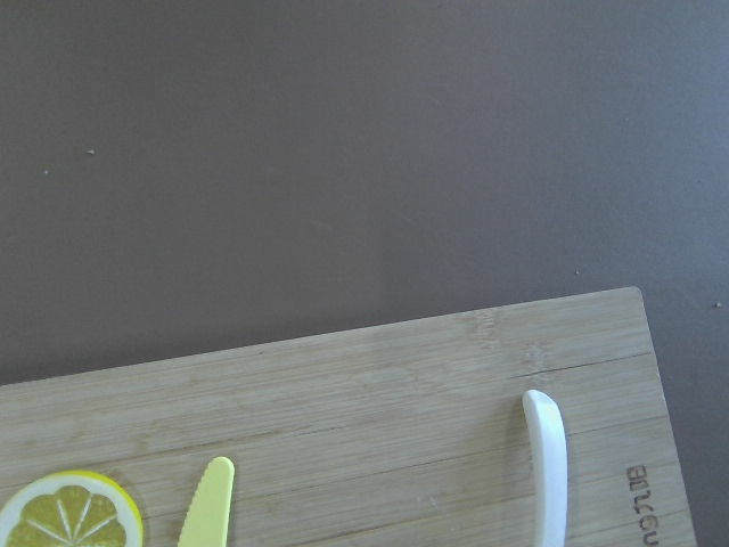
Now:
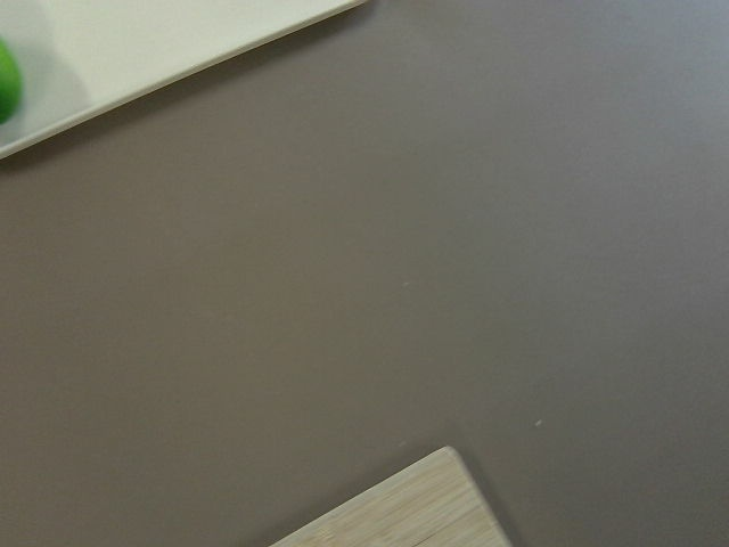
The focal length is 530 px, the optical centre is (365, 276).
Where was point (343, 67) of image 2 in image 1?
out of view
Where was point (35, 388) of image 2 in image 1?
[282, 80]
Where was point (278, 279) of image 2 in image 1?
[541, 67]
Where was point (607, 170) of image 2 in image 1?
out of view
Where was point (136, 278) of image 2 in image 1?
[405, 15]
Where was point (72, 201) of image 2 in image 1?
out of view
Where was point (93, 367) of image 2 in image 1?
[343, 82]
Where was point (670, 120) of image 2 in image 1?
out of view
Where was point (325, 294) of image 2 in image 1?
[582, 98]
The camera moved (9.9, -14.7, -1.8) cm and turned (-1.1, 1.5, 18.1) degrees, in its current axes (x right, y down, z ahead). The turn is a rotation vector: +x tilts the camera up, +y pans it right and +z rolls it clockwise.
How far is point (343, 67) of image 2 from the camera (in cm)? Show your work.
Match in image 1: out of view, so can't triangulate
Estimated depth ≈ 34.1 cm
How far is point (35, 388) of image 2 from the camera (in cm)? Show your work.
Match in image 1: (282, 80)
Lens distortion: small
Without the rotation = (282, 80) rotated by (1.1, -1.5, -18.1) degrees = (208, 106)
Shift in y = 106 - 388 = -282 px
Pixels from centre = 106 - 276 = -170 px
Depth = (focal length * move down - pixels from centre * move ahead) / shift = (530 * (-14.7) - (-170) * (-1.8)) / (-282) = (-7791 - 306) / (-282) = -8097 / (-282) = 28.7 cm
